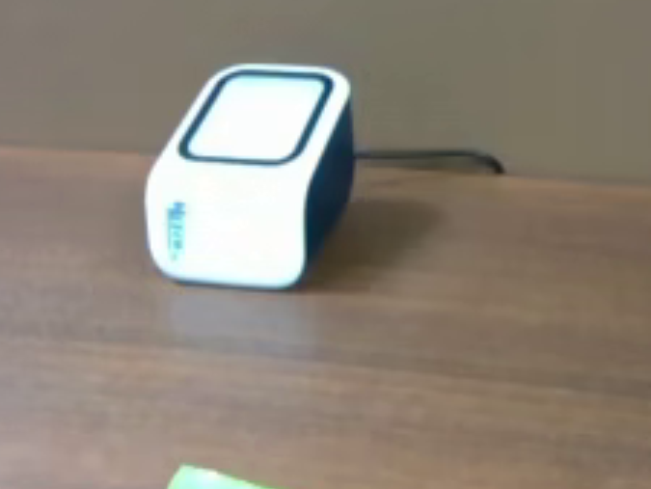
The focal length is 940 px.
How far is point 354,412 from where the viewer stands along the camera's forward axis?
419 mm

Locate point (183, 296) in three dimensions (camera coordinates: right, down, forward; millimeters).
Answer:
(-71, 27, 528)

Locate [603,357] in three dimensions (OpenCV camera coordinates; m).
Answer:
(0.131, 0.054, 0.431)

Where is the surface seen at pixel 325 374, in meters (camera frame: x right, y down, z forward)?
(0.002, 0.060, 0.449)

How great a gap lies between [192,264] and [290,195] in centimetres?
7.1

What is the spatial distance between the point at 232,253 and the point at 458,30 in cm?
20.7

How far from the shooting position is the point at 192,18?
2.154 ft

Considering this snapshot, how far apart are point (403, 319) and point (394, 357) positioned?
0.032 meters

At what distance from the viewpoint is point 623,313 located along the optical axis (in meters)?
0.461

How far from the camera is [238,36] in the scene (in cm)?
65.1

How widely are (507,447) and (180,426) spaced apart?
0.141 m

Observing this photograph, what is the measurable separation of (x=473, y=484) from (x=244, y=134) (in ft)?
0.807

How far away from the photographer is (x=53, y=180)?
68.5 cm

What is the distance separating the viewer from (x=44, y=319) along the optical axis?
1.718 feet

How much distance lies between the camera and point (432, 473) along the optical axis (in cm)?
37.8

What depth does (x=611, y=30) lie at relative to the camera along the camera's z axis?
1.832ft

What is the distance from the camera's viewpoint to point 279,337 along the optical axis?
48.2 centimetres
